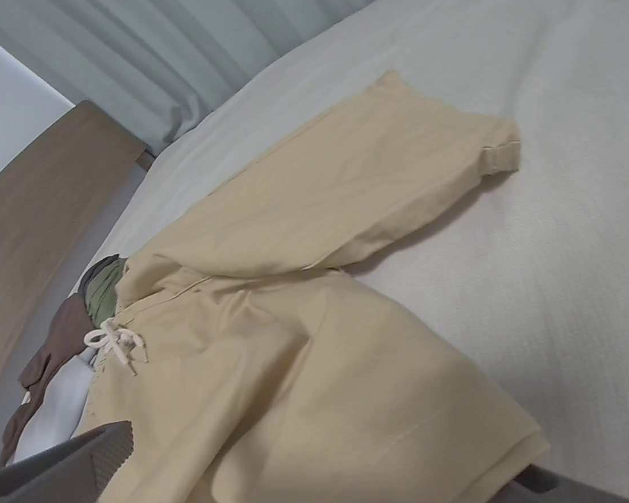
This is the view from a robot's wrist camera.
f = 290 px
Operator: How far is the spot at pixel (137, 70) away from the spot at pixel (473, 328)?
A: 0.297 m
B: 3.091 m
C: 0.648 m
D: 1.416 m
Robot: D: 1.416 m
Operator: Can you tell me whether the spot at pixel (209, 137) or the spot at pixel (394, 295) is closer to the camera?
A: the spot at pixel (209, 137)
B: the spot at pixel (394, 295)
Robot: B: the spot at pixel (394, 295)
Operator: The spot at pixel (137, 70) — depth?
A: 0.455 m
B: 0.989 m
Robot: B: 0.989 m
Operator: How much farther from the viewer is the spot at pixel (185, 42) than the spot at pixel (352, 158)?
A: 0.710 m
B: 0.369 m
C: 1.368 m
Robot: A: 0.710 m
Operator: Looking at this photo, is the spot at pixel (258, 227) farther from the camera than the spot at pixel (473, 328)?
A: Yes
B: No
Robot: A: Yes
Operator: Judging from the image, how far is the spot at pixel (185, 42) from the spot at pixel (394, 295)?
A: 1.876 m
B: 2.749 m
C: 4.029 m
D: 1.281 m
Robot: D: 1.281 m
